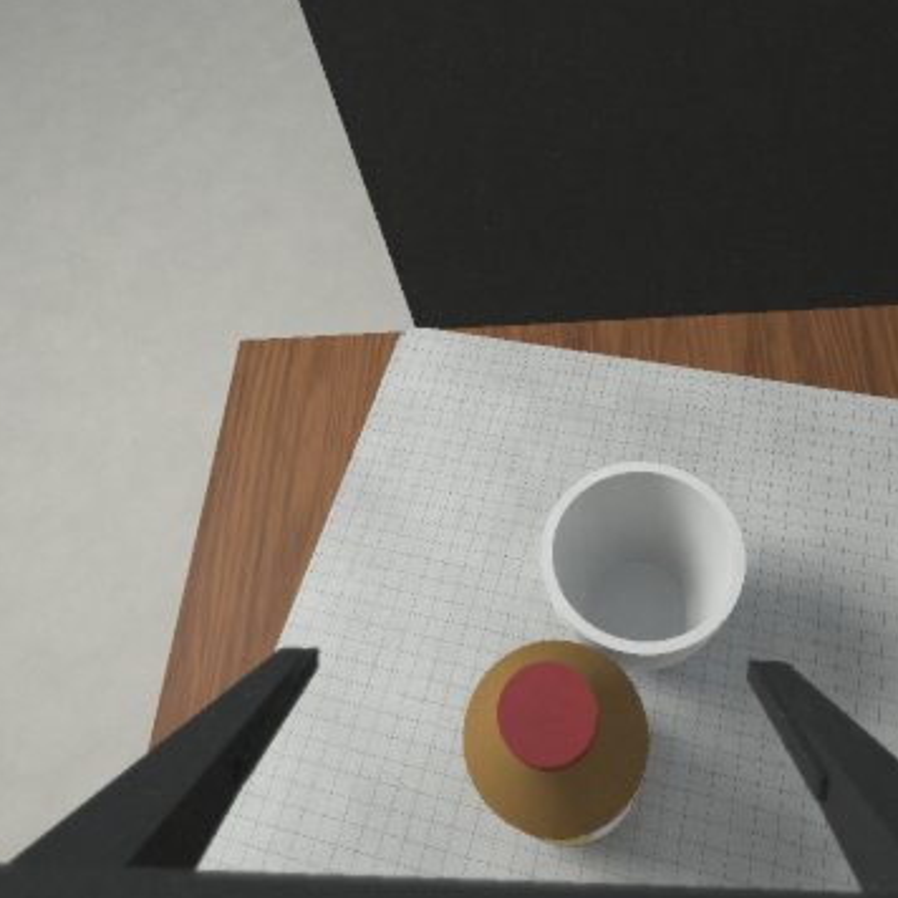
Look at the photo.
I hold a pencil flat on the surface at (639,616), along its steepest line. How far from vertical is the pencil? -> 90 deg
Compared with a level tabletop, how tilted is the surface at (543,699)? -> 0 deg
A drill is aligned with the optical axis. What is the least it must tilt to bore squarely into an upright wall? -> 60 deg
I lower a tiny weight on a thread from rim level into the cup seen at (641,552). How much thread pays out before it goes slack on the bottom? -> 7.6 cm
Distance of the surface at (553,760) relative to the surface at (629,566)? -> 16.3 cm
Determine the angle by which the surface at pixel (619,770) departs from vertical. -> 36 deg
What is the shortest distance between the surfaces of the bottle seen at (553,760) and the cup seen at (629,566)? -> 0.4 cm
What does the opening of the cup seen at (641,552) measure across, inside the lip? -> 7.0 cm
